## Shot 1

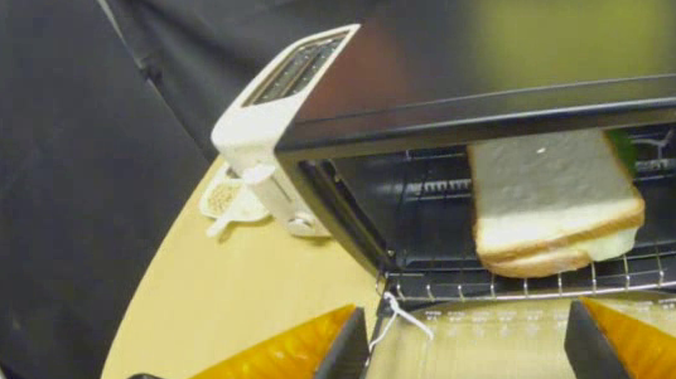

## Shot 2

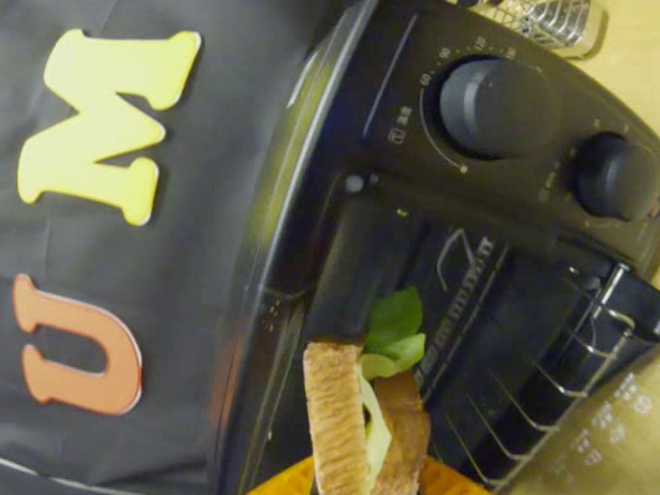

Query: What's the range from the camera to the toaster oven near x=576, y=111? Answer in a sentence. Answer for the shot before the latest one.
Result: That's 0.14 m.
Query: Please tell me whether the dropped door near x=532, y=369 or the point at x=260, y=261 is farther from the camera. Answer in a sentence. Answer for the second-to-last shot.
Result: My answer is the point at x=260, y=261.
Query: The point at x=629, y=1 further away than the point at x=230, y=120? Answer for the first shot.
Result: Nope
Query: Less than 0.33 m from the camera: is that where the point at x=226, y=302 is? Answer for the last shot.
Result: Nope
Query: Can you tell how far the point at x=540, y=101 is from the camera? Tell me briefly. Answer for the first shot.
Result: Close to 0.15 m.
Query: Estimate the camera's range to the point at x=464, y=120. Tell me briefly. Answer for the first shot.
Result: About 0.17 m from the camera.
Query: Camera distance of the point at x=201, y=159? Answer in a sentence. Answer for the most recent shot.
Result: It's 0.58 m away.
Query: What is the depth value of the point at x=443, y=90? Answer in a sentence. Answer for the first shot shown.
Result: I'd say 0.19 m.
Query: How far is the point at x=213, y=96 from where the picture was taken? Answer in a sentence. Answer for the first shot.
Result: The depth is 0.82 m.
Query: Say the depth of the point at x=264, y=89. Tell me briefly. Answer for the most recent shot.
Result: Approximately 0.56 m.
